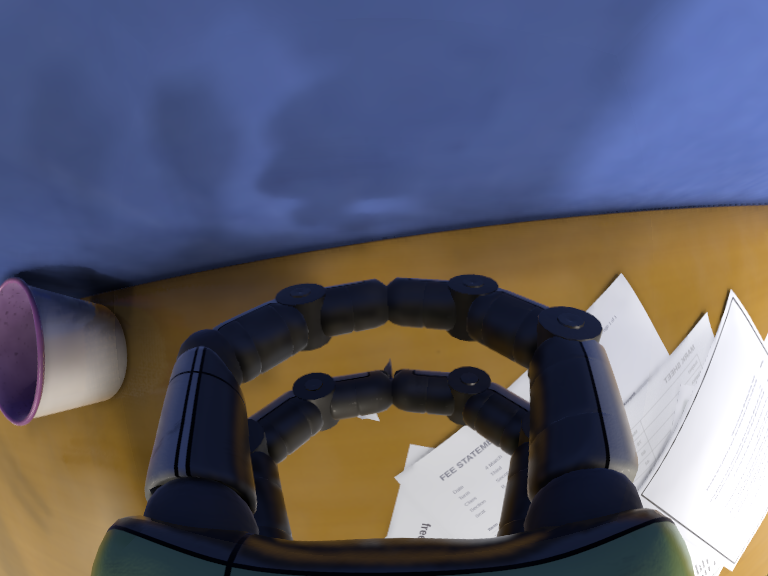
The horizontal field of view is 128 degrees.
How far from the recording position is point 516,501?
0.234 ft

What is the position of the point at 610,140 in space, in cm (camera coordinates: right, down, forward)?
(9.6, -6.3, 11.5)

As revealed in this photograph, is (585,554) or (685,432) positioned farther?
(685,432)

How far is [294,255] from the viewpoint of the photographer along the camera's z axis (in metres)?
0.22

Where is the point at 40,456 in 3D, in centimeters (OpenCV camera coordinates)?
(-36.0, 17.6, 19.8)

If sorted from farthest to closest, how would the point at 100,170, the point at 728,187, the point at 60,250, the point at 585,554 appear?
1. the point at 728,187
2. the point at 60,250
3. the point at 100,170
4. the point at 585,554

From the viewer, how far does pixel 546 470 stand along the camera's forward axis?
0.04 m

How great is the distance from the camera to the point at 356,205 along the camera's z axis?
0.531 ft

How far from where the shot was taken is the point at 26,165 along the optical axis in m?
0.06

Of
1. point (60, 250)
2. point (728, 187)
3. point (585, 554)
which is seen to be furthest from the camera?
point (728, 187)

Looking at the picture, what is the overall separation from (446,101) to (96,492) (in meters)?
0.38

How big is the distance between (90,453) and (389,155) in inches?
13.17

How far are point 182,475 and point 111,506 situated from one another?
12.11 inches

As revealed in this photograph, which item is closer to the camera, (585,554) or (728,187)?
(585,554)

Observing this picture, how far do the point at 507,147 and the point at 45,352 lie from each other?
0.26 metres

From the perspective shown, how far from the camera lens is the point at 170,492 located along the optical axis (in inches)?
1.48

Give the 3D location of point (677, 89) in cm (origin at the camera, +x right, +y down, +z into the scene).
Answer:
(10.3, -7.0, 7.5)

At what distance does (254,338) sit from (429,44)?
85 mm

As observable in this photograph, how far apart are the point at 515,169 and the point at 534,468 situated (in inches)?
5.12

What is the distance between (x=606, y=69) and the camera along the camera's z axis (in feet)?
0.24

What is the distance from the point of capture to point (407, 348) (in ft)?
0.68

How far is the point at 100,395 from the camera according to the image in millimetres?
184

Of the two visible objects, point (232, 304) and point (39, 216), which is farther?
point (232, 304)
